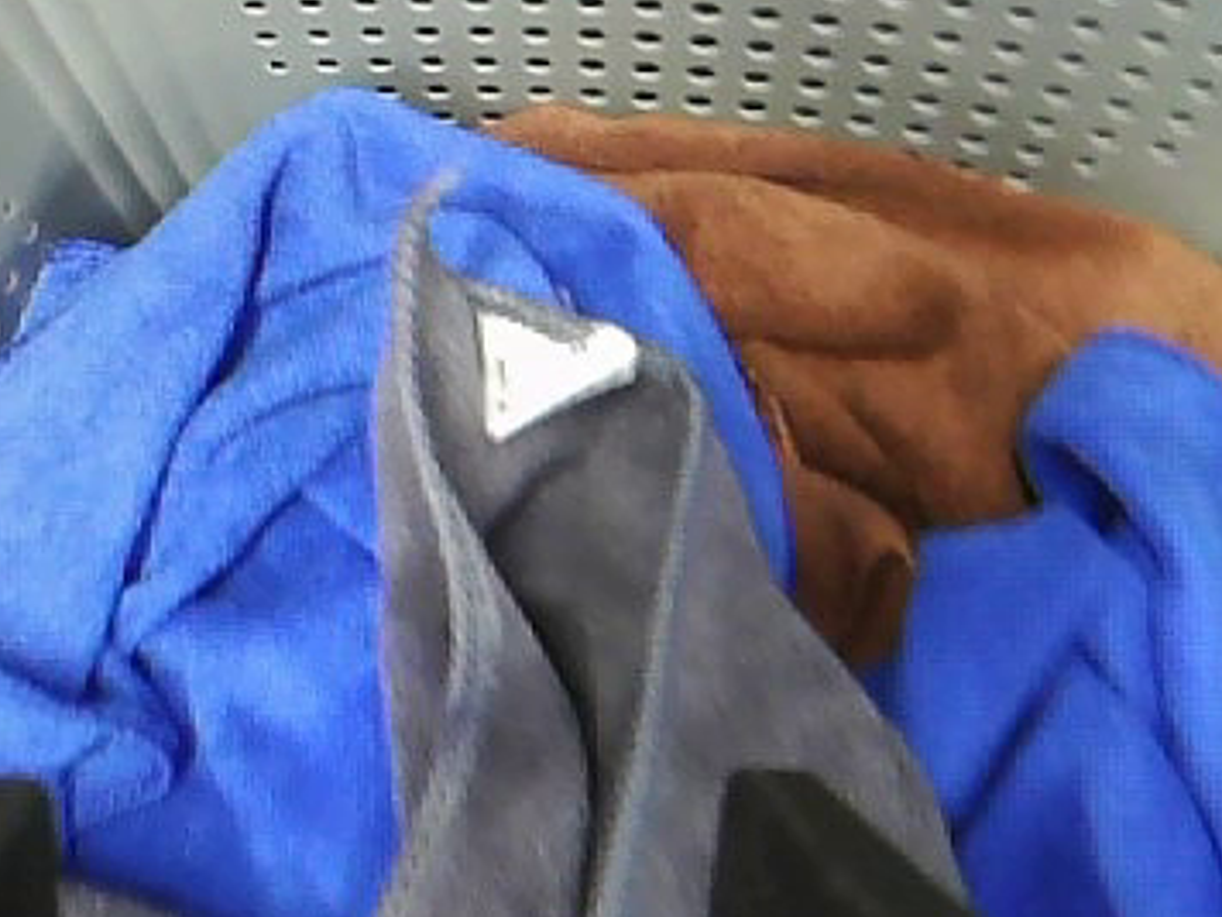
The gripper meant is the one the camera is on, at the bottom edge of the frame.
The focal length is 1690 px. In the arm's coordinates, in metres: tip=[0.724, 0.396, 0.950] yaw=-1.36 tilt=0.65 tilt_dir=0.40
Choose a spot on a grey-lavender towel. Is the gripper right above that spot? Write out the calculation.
Grey-lavender towel: pixel (520, 836)
Going straight down, the gripper lands at: (469, 910)
Gap right in the picture ≈ 0.006 m
Gap up in the picture ≈ 0.010 m
Picture right, in the arm's axes = (cos(yaw), sin(yaw)) = (cos(-1.36), sin(-1.36)) = (0.209, -0.978)
Picture up, in the arm's axes = (-sin(yaw), cos(yaw)) = (0.978, 0.209)
Move = gap right · picture right + gap up · picture up = 0.006 · (0.209, -0.978) + 0.010 · (0.978, 0.209) = (0.011, -0.004) m
New position = tip + move = (0.724, 0.396) + (0.011, -0.004) = (0.735, 0.392) m
Length of the move = √(0.011² + (-0.004)²) = 0.012 m
Lined up (within 0.02 m)? 0.012 < 0.02, so yes
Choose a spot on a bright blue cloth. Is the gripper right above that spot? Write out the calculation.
Bright blue cloth: pixel (214, 489)
Going straight down, the gripper lands at: (469, 910)
Gap right in the picture ≈ -0.044 m
Gap up in the picture ≈ 0.067 m
Picture right, in the arm's axes = (cos(yaw), sin(yaw)) = (cos(-1.36), sin(-1.36)) = (0.209, -0.978)
Picture up, in the arm's axes = (-sin(yaw), cos(yaw)) = (0.978, 0.209)
Move = gap right · picture right + gap up · picture up = -0.044 · (0.209, -0.978) + 0.067 · (0.978, 0.209) = (0.056, 0.057) m
New position = tip + move = (0.724, 0.396) + (0.056, 0.057) = (0.780, 0.453) m
Length of the move = √(0.056² + 0.057²) = 0.080 m
Lined up (within 0.02 m)? 0.080 ≥ 0.02, so no
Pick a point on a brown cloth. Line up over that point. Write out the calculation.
Brown cloth: pixel (897, 321)
Going straight down, the gripper lands at: (469, 910)
Gap right in the picture ≈ 0.074 m
Gap up in the picture ≈ 0.107 m
Picture right, in the arm's axes = (cos(yaw), sin(yaw)) = (cos(-1.36), sin(-1.36)) = (0.209, -0.978)
Picture up, in the arm's axes = (-sin(yaw), cos(yaw)) = (0.978, 0.209)
Move = gap right · picture right + gap up · picture up = 0.074 · (0.209, -0.978) + 0.107 · (0.978, 0.209) = (0.120, -0.050) m
New position = tip + move = (0.724, 0.396) + (0.120, -0.050) = (0.844, 0.346) m
Length of the move = √(0.120² + (-0.050)²) = 0.130 m
Lined up before moving (within 0.02 m)? 0.130 ≥ 0.02, so no
